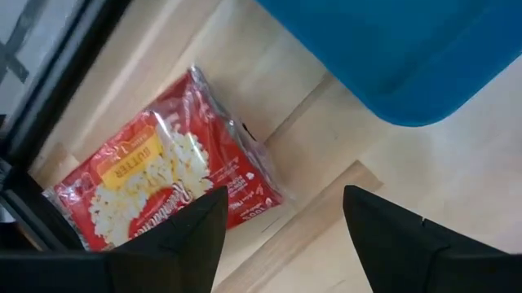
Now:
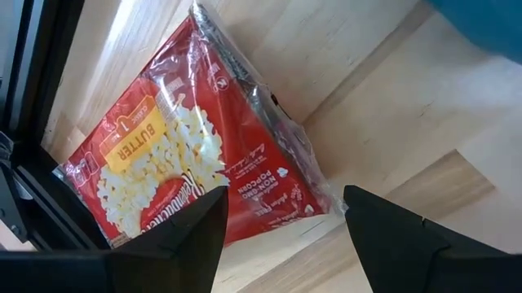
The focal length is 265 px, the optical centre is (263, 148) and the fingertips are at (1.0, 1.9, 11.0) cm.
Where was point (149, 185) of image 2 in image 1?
[140, 197]
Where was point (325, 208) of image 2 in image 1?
[280, 200]
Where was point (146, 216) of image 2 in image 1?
[134, 225]
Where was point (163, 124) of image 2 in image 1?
[159, 146]
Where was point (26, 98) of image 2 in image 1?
[33, 129]
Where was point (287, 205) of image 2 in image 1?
[253, 199]
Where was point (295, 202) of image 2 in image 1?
[259, 196]
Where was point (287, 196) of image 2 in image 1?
[254, 192]
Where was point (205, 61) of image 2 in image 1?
[197, 102]
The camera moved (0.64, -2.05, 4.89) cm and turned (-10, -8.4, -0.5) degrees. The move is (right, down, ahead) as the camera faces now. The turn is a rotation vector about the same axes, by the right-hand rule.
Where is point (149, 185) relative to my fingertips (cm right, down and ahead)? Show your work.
Same point in image 1: (140, 197)
Lens distortion: small
Corrected for the turn = (140, 197) rotated by (10, 8.4, 0.5) degrees = (186, 148)
Shift in x = 186 - 149 = 37 px
Pixels from centre = 186 - 263 = -77 px
Depth = (focal length · move right - pixels from centre · move ahead) / shift = (265 · 0.64 - (-77) · 4.89) / 37 = (169.6 - (-376.53)) / 37 = 546.13 / 37 = 14.8 cm
Right of the camera = (x - centre x) · depth / focal length = (149 - 263) · 14.8 / 265 = -6.4 cm
Down from the camera = (y - centre y) · depth / focal length = (185 - 148) · 14.8 / 265 = 2.1 cm
From the fingertips = (right, down, depth) - fingertips = (-6.4, 2.1, 14.8) - (1.0, 1.9, 11.0) = (-7.4, 0.2, 3.8) cm
Between the fingers? no
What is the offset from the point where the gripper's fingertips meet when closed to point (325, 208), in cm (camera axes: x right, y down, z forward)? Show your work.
Same point in image 1: (280, 200)
Lens distortion: small
Corrected for the turn = (280, 200) rotated by (10, 8.4, 0.5) degrees = (319, 154)
Shift in y = 154 - 208 = -54 px
Pixels from centre = 154 - 148 = 6 px
Depth = (focal length · move down - pixels from centre · move ahead) / shift = (265 · (-2.05) - 6 · 4.89) / (-54) = (-543.25 - 29.34) / (-54) = -572.59 / (-54) = 10.6 cm
Right of the camera = (x - centre x) · depth / focal length = (325 - 263) · 10.6 / 265 = 2.5 cm
Down from the camera = (y - centre y) · depth / focal length = (208 - 148) · 10.6 / 265 = 2.4 cm
From the fingertips = (right, down, depth) - fingertips = (2.5, 2.4, 10.6) - (1.0, 1.9, 11.0) = (1.5, 0.5, -0.4) cm
Between the fingers? yes
